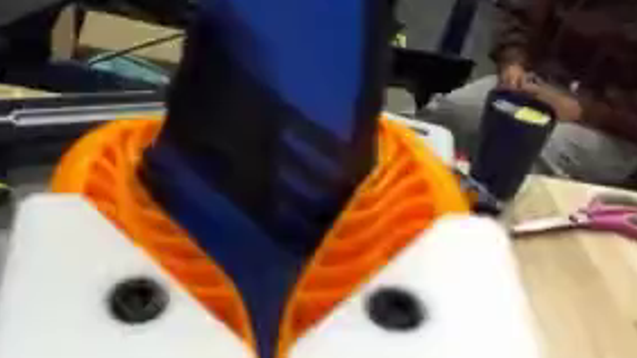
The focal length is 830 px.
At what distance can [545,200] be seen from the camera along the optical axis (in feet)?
3.147

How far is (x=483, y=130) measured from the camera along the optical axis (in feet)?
2.982

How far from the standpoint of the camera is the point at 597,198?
98.4 centimetres

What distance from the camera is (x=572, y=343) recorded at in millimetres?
752

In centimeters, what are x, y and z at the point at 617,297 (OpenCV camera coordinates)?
(28.3, 11.1, 83.6)

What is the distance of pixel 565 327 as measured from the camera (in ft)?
2.522

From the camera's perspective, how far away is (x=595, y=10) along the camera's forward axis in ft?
5.396

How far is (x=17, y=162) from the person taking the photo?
26.0cm

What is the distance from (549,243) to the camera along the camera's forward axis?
887 millimetres

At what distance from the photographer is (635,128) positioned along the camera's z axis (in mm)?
1581
